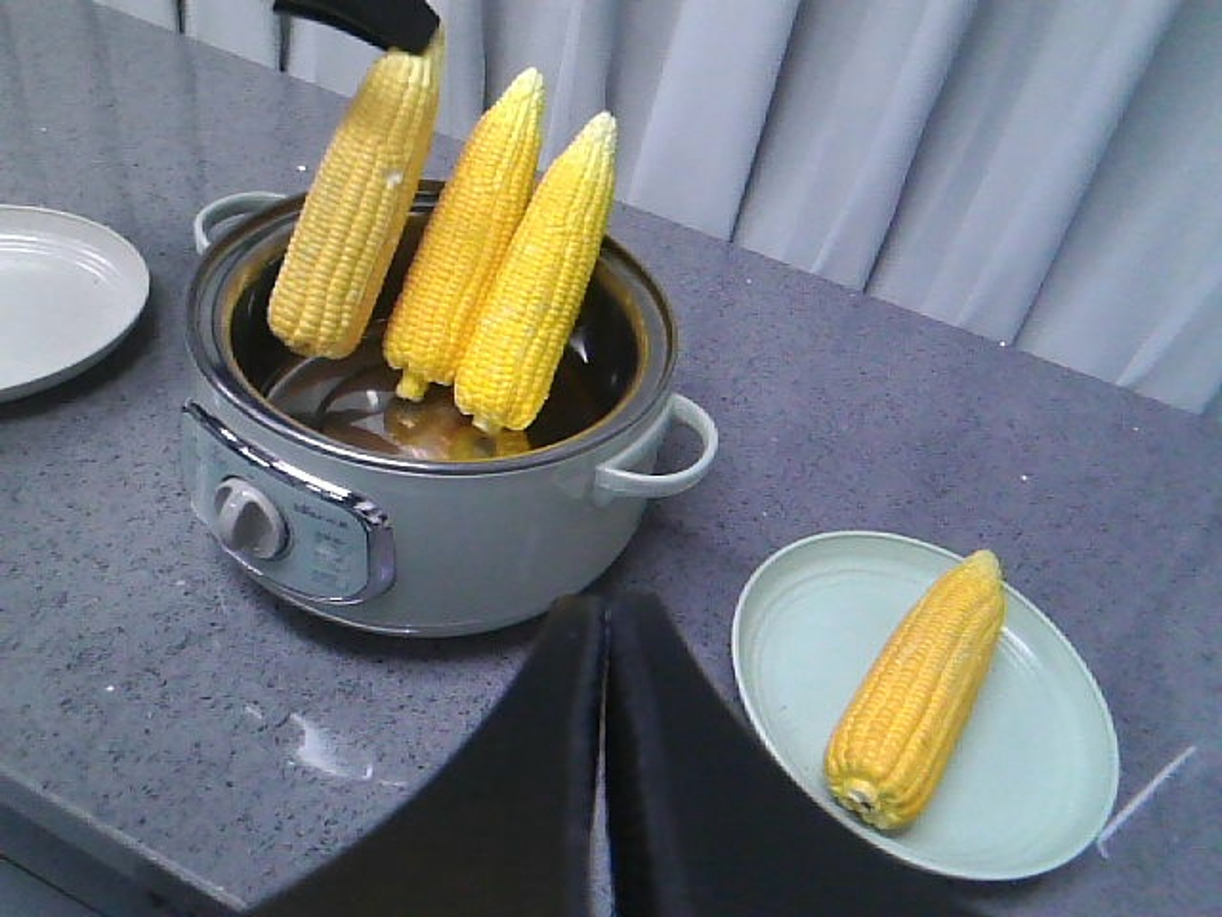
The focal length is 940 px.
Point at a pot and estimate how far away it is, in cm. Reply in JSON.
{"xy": [388, 533], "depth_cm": 40.0}
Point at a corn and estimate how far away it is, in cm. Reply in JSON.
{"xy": [905, 717], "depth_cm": 43.4}
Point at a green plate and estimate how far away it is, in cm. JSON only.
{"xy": [1024, 797], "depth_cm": 46.4}
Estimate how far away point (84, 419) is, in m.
0.550
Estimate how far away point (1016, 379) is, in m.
0.756
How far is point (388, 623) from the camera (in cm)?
44.0
